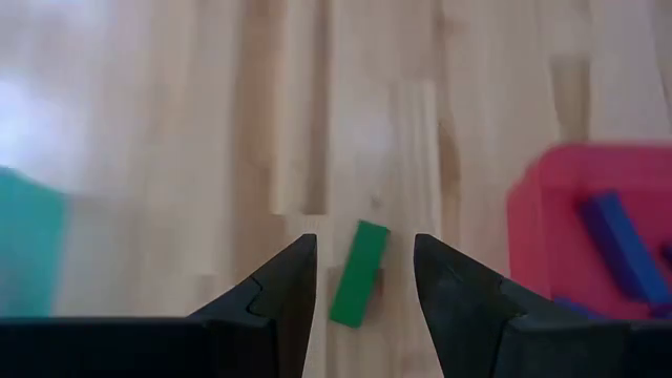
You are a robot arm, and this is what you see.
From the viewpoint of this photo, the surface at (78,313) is 0.273 meters away.
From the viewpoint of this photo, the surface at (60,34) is 0.328 meters away.
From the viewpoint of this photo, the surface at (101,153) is 0.299 meters away.
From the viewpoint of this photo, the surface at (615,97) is 0.271 meters away.
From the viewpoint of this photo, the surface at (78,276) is 0.279 meters away.
